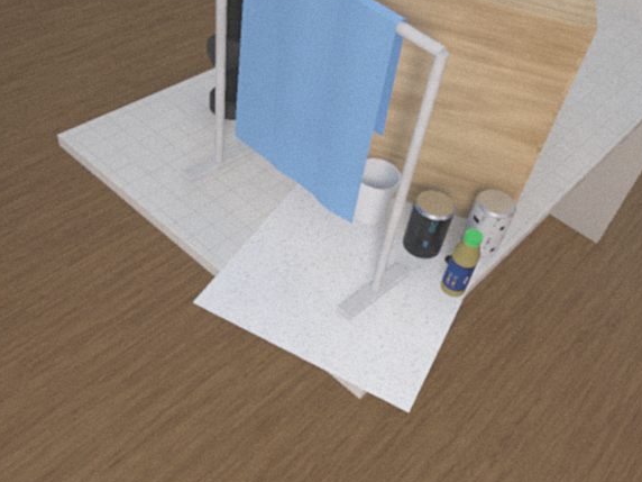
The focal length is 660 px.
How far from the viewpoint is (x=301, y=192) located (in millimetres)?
1292

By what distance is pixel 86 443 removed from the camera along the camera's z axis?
174.9 centimetres

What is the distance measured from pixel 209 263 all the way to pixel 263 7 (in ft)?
1.41

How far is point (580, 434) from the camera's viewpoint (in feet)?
6.36

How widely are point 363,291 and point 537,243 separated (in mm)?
1557

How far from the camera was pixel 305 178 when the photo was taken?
3.624 feet

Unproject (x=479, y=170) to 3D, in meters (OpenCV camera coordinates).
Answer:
(0.294, -0.131, 1.212)

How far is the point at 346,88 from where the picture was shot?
93.6cm

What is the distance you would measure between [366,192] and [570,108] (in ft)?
2.43

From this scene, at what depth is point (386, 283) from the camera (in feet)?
3.75

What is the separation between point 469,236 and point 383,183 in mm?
246

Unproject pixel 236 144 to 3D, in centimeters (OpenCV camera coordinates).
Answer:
(-17.3, -19.8, 136.9)

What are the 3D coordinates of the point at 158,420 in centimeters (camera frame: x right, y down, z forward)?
(-44.0, 48.9, 181.4)

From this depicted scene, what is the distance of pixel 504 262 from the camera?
7.851 ft

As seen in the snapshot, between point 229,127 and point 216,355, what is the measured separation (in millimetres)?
823

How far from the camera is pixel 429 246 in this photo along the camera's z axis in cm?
117.9

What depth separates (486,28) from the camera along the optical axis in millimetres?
1027
